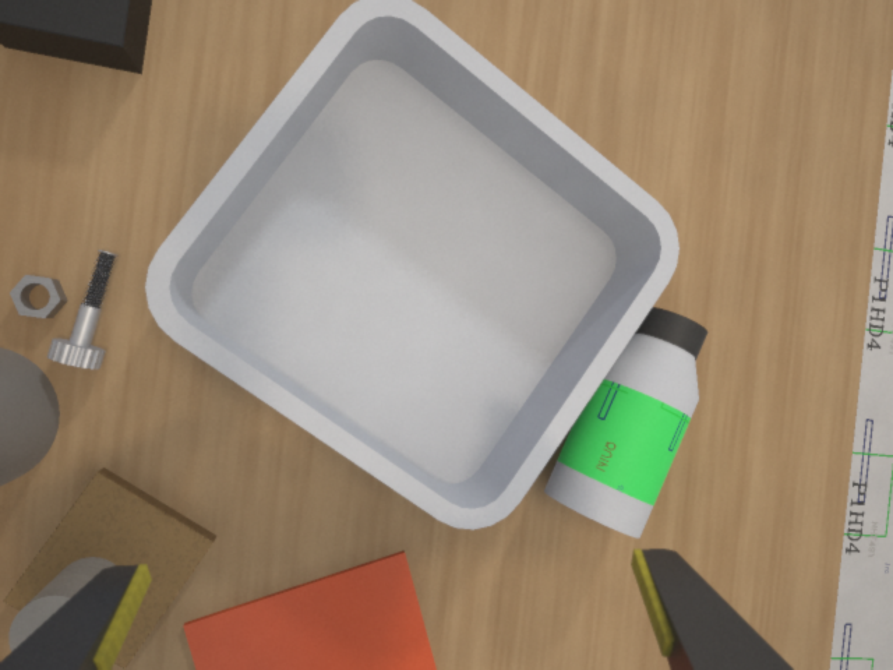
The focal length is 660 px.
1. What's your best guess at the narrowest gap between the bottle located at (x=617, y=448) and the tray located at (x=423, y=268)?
0.005 metres
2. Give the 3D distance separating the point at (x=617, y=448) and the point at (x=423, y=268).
0.114 metres
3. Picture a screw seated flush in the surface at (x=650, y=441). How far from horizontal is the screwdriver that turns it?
89°
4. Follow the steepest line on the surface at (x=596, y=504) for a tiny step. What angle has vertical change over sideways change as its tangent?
26°
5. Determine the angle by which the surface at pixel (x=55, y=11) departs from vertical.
90°
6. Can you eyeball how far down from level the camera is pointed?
79°
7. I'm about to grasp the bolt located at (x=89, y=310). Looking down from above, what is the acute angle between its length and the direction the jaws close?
72°
